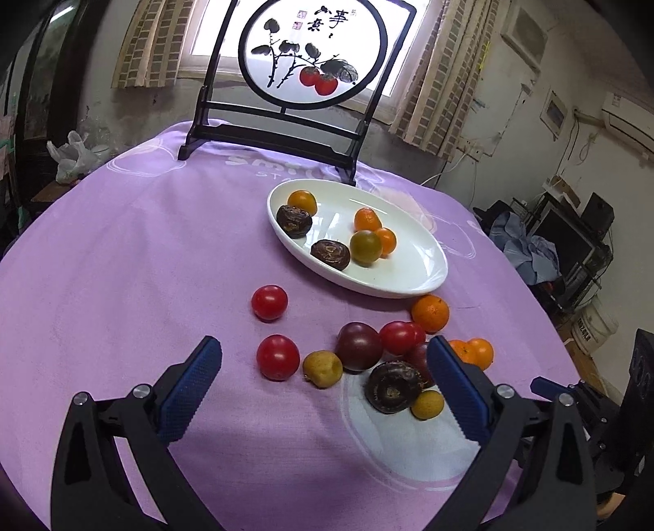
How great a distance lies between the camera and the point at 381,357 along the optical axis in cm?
18.7

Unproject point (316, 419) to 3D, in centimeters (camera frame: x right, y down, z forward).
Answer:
(-0.5, 10.5, 15.2)

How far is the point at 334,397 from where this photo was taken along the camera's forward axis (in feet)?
0.558

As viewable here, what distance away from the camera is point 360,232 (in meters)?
0.288

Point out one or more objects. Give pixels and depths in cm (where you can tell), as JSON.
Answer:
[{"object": "white plastic bag", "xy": [71, 155]}, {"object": "dark brown fruit", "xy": [393, 388], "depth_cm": 16.6}, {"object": "white oval plate", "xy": [425, 269], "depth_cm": 33.0}]

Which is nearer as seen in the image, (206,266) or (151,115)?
(206,266)

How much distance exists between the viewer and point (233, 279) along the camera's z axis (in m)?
0.223

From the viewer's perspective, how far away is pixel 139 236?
212mm

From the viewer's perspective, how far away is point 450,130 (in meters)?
0.879

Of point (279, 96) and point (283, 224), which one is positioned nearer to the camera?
point (283, 224)

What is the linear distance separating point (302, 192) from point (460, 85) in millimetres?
1000

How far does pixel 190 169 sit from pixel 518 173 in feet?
5.581

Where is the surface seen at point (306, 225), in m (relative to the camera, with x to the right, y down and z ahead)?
(-0.019, -0.051, 0.291)

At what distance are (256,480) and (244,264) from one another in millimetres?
193

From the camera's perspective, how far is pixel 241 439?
0.412 feet

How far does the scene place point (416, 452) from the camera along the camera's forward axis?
146mm

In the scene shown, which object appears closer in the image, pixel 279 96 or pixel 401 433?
pixel 401 433

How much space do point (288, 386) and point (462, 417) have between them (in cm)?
12.6
